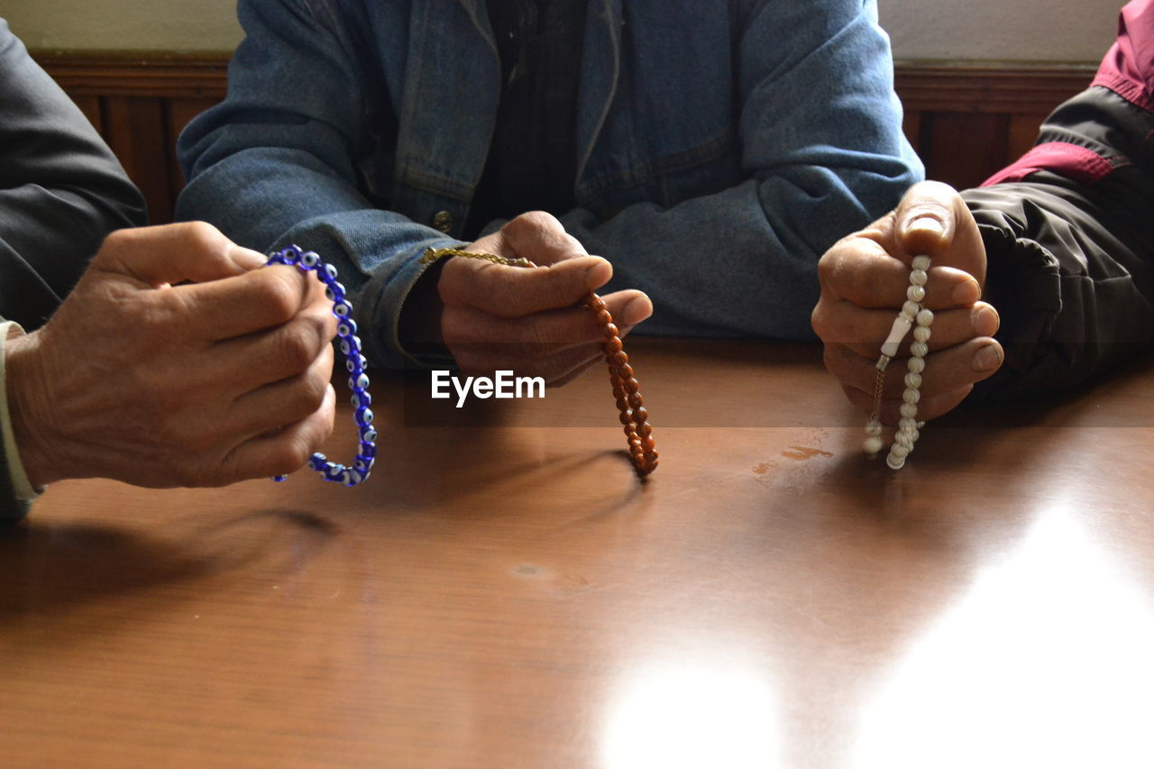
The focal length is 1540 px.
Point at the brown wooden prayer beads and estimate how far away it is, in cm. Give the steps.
Pixel: (613, 359)
Endpoints: (461, 249), (656, 463)
Apparent size = sqrt((656 - 461)^2 + (463 - 249)^2) = 290 px
Physical size: about 10.2 cm
Depth = focal length * physical size / apparent size = 1540 * 10.2 / 290 = 54.2 cm
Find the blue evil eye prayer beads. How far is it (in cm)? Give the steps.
Pixel: (350, 364)
Endpoints: (315, 253), (359, 481)
Apparent size = sqrt((359 - 315)^2 + (481 - 253)^2) = 232 px
Physical size: about 7.7 cm
Depth = focal length * physical size / apparent size = 1540 * 7.7 / 232 = 51.1 cm
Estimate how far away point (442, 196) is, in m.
0.726
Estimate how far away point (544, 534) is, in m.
0.483
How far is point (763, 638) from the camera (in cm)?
42.6
